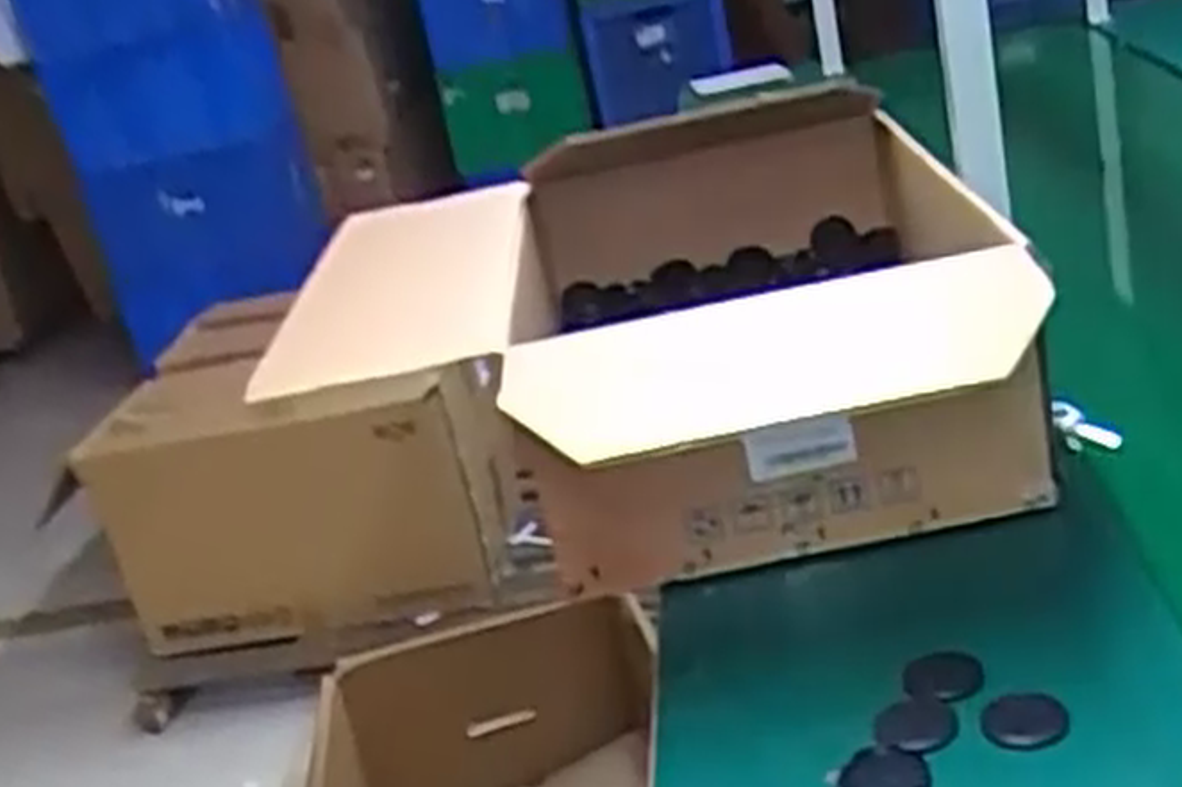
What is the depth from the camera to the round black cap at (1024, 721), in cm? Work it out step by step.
Edges: (979, 721), (1070, 721)
Physical size across the view: about 5.5 cm
Size in the image = 1070 - 979 = 91 px
Focal length: about 1440 px
Depth = focal length * physical size / size in the image = 1440 * 5.5 / 91 = 87.0 cm
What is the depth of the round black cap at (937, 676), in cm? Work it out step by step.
Edges: (901, 675), (984, 675)
Physical size across the view: about 5.4 cm
Size in the image = 984 - 901 = 83 px
Depth = focal length * physical size / size in the image = 1440 * 5.4 / 83 = 93.7 cm
